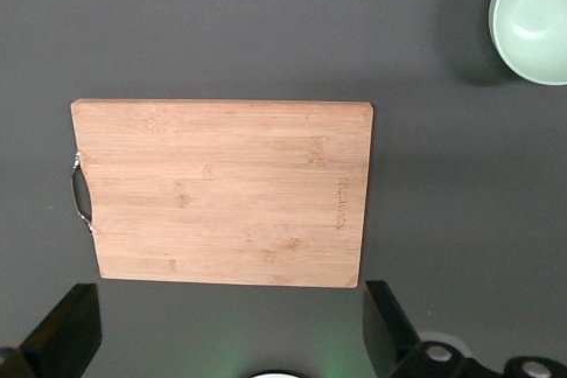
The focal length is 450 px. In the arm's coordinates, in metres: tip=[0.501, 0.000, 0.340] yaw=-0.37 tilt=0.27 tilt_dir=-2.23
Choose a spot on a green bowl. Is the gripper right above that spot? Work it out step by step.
Green bowl: pixel (559, 13)
Spot straight below the gripper: (276, 88)
Gap right in the image ≈ 0.275 m
Gap up in the image ≈ 0.076 m
Image right, in the arm's axes = (cos(yaw), sin(yaw)) = (cos(-0.37), sin(-0.37)) = (0.932, -0.362)
Image up, in the arm's axes = (-sin(yaw), cos(yaw)) = (0.362, 0.932)
Move = gap right · image right + gap up · image up = 0.275 · (0.932, -0.362) + 0.076 · (0.362, 0.932) = (0.284, -0.029) m
New position = tip + move = (0.501, 0.000) + (0.284, -0.029) = (0.785, -0.029) m
Length of the move = √(0.284² + (-0.029)²) = 0.285 m
Lined up (within 0.02 m)? 0.285 ≥ 0.02, so no
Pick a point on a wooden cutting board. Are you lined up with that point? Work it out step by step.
Wooden cutting board: pixel (243, 193)
Spot straight below the gripper: (276, 88)
Gap right in the image ≈ -0.039 m
Gap up in the image ≈ -0.121 m
Image right, in the arm's axes = (cos(yaw), sin(yaw)) = (cos(-0.37), sin(-0.37)) = (0.932, -0.362)
Image up, in the arm's axes = (-sin(yaw), cos(yaw)) = (0.362, 0.932)
Move = gap right · image right + gap up · image up = -0.039 · (0.932, -0.362) + (-0.121) · (0.362, 0.932) = (-0.080, -0.099) m
New position = tip + move = (0.501, 0.000) + (-0.080, -0.099) = (0.421, -0.099) m
Length of the move = √((-0.080)² + (-0.099)²) = 0.127 m
Lined up (within 0.02 m)? 0.127 ≥ 0.02, so no
